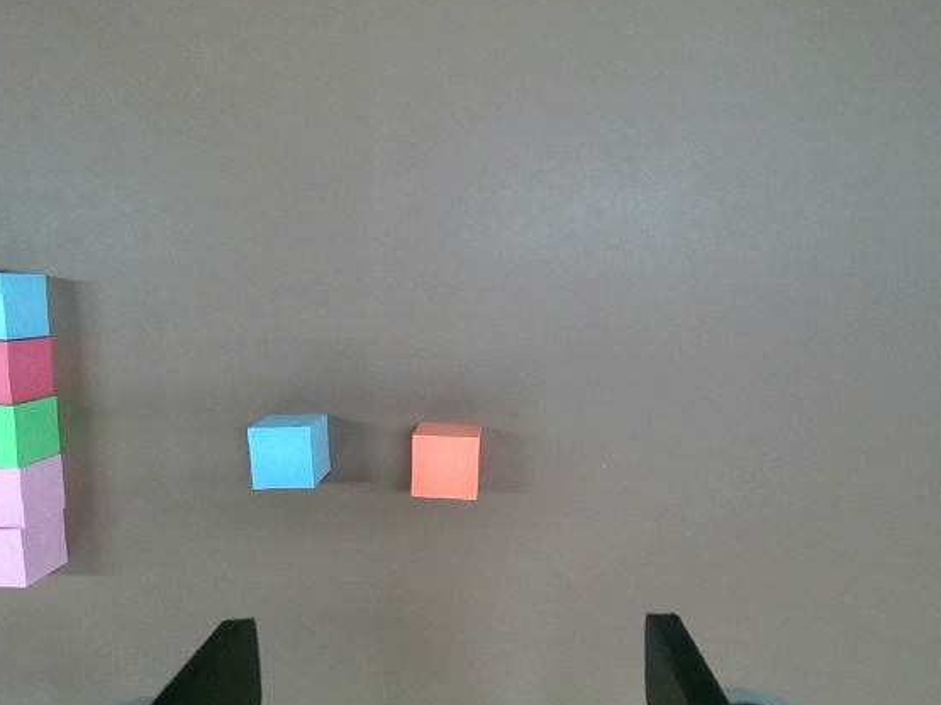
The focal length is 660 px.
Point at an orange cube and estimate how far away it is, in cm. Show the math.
Position in the image: (445, 446)
Edge pixels: (444, 497), (447, 424)
Apparent span = sqrt((447 - 444)**2 + (497 - 424)**2) = 73 px
Physical span ~ 6.9 cm
Depth = focal length * physical span / apparent span = 660 * 6.9 / 73 = 62.4 cm
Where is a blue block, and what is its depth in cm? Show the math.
Position in the image: (290, 444)
Edge pixels: (250, 453), (328, 449)
Apparent span = sqrt((328 - 250)**2 + (453 - 449)**2) = 78 px
Physical span ~ 7.1 cm
Depth = focal length * physical span / apparent span = 660 * 7.1 / 78 = 60.1 cm
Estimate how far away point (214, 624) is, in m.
0.70
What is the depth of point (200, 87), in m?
0.61
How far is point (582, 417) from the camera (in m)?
0.66
